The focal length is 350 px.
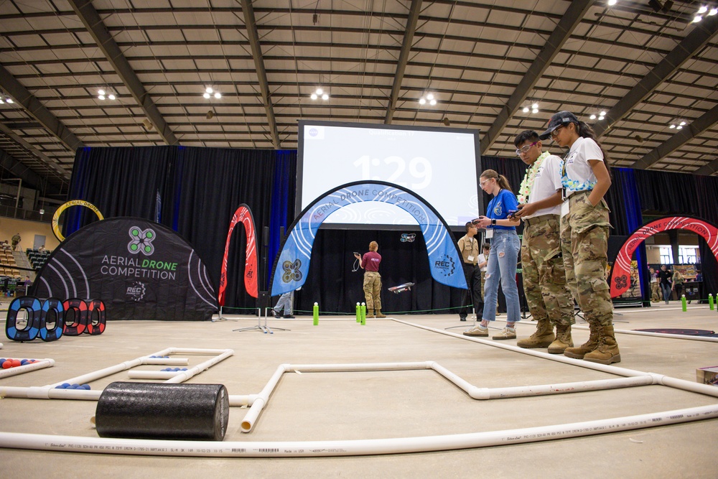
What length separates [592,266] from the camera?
1.93 m

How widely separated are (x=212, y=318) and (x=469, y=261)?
4598 mm

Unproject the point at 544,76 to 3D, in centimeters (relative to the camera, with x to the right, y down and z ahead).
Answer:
(551, -484, 1047)

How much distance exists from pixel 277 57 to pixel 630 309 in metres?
11.3

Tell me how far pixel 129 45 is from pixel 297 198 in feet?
21.7

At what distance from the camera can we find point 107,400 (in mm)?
865

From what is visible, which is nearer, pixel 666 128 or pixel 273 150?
pixel 273 150

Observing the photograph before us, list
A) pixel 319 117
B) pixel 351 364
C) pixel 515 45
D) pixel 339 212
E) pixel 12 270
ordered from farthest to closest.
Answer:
1. pixel 12 270
2. pixel 319 117
3. pixel 515 45
4. pixel 339 212
5. pixel 351 364

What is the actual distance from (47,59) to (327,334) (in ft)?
38.4

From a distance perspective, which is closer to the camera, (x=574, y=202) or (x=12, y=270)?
(x=574, y=202)

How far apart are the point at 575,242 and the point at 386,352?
135 cm

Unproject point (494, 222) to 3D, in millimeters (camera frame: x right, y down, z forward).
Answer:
(1066, -136, 2775)

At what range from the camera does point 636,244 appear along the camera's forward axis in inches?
266

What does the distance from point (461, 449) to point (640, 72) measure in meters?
13.8

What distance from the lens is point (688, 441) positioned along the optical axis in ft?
2.89

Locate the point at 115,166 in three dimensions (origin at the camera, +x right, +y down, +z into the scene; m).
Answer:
(-7.01, -2.11, 10.17)

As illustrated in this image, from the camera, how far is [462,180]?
7.96 meters

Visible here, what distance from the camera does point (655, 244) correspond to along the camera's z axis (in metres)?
17.1

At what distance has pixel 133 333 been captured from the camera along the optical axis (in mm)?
3498

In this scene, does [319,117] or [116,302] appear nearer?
[116,302]

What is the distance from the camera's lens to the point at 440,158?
796cm

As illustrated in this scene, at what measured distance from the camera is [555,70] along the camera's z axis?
10305 millimetres

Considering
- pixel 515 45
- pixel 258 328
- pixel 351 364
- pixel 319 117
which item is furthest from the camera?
pixel 319 117
